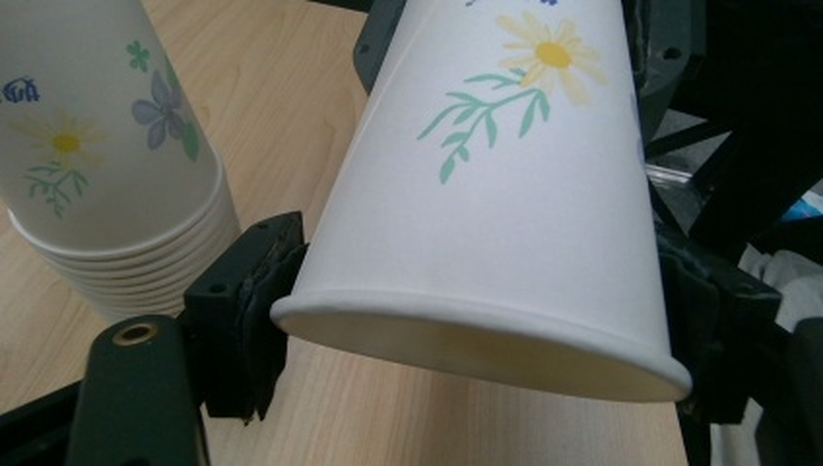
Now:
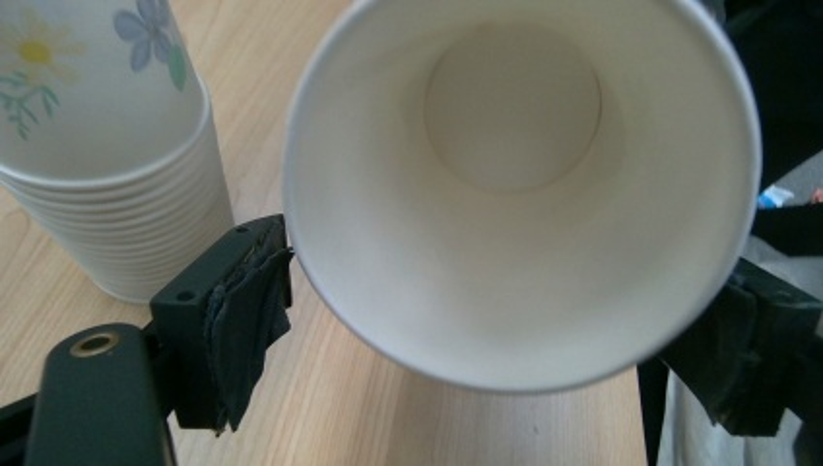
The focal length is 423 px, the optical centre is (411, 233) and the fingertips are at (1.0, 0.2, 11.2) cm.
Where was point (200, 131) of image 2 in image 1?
[215, 195]
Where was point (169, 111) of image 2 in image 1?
[184, 181]
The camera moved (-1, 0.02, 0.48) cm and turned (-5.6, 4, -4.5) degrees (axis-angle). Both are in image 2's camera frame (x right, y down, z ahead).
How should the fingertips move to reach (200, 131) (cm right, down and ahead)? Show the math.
In image 1: (215, 195)
Lens distortion: small
Corrected for the turn = (215, 195) rotated by (5.6, -4, 4.5) degrees = (180, 133)
Shift in x = 180 - 200 = -20 px
Pixels from centre = 180 - 411 = -231 px
Depth = (focal length * move right - pixels from centre * move ahead) / shift = (423 * (-1) - (-231) * 0.48) / (-20) = (-423 - (-110.88)) / (-20) = -312.12 / (-20) = 15.6 cm
Right of the camera = (x - centre x) * depth / focal length = (200 - 411) * 15.6 / 423 = -7.8 cm
Down from the camera = (y - centre y) * depth / focal length = (131 - 233) * 15.6 / 423 = -3.8 cm
From the fingertips = (right, down, depth) - fingertips = (-7.8, -3.8, 15.6) - (1.0, 0.2, 11.2) = (-8.8, -4.0, 4.4) cm
Between the fingers? no
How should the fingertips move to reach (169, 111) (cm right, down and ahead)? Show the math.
In image 1: (184, 181)
Lens distortion: small
Corrected for the turn = (184, 181) rotated by (5.6, -4, 4.5) degrees = (146, 115)
Shift in x = 146 - 169 = -23 px
Pixels from centre = 146 - 411 = -265 px
Depth = (focal length * move right - pixels from centre * move ahead) / shift = (423 * (-1) - (-265) * 0.48) / (-23) = (-423 - (-127.2)) / (-23) = -295.8 / (-23) = 12.9 cm
Right of the camera = (x - centre x) * depth / focal length = (169 - 411) * 12.9 / 423 = -7.4 cm
Down from the camera = (y - centre y) * depth / focal length = (111 - 233) * 12.9 / 423 = -3.7 cm
From the fingertips = (right, down, depth) - fingertips = (-7.4, -3.7, 12.9) - (1.0, 0.2, 11.2) = (-8.4, -3.9, 1.7) cm
Between the fingers? no
